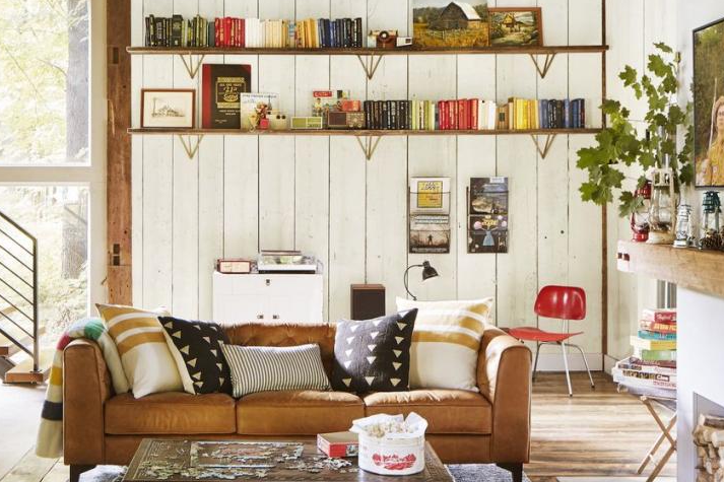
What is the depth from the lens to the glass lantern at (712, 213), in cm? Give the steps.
Edge pixels: (710, 189), (710, 235)
Physical span parallel to the image plane ≈ 20.8 cm
Span in the image = 235 - 189 = 46 px
Focal length ≈ 990 px
Distance from the camera = focal length * physical span / span in the image = 990 * 20.8 / 46 = 447.7 cm
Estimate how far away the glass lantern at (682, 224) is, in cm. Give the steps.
Edge pixels: (684, 201), (684, 248)
Physical span parallel to the image plane ≈ 22.4 cm
Span in the image = 248 - 201 = 47 px
Distance from the camera = focal length * physical span / span in the image = 990 * 22.4 / 47 = 471.8 cm
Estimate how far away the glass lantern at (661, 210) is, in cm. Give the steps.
Edge pixels: (664, 167), (661, 243)
Physical span parallel to the image plane ≈ 39.5 cm
Span in the image = sqrt((664 - 661)^2 + (243 - 167)^2) = 76 px
Distance from the camera = focal length * physical span / span in the image = 990 * 39.5 / 76 = 514.5 cm
